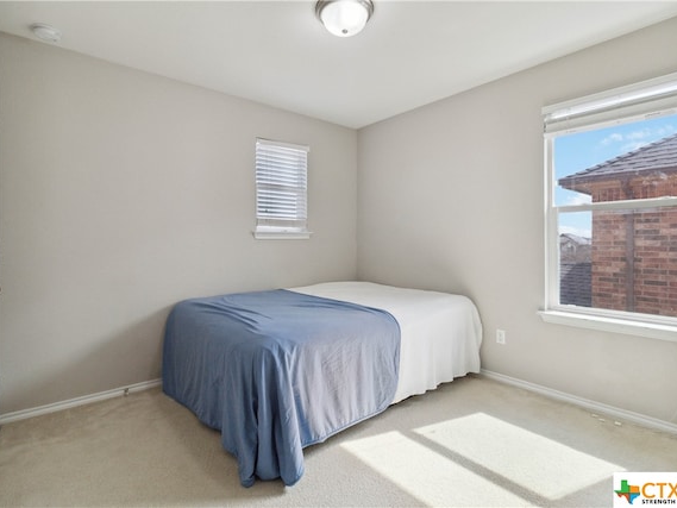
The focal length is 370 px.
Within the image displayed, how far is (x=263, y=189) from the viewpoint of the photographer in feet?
11.3

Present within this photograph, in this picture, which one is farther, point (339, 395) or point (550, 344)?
point (550, 344)

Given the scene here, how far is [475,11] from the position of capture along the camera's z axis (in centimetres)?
205

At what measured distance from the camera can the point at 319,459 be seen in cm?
187

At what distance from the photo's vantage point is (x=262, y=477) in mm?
1688

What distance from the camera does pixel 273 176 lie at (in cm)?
349

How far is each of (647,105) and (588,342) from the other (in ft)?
4.87

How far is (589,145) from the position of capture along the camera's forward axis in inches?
98.3

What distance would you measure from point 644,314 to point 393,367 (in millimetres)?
1560

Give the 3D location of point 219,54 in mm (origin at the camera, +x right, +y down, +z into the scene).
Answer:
(-795, -1338, 2495)

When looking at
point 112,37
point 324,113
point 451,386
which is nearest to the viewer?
point 112,37

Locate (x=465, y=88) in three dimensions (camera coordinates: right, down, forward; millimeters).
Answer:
(1046, -1358, 3064)

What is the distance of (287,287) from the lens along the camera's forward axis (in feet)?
11.9

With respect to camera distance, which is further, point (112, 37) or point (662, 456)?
point (112, 37)

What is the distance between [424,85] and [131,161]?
2.31 m

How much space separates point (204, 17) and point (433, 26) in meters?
1.32

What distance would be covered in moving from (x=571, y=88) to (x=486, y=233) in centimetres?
114

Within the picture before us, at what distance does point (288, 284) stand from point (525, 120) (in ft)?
7.97

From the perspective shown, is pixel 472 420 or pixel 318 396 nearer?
pixel 318 396

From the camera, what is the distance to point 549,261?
2660 mm

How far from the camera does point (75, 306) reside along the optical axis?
2486mm

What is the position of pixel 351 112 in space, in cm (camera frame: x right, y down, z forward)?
(13, -138, 363)

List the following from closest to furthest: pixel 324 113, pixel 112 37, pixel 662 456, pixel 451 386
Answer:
pixel 662 456 < pixel 112 37 < pixel 451 386 < pixel 324 113
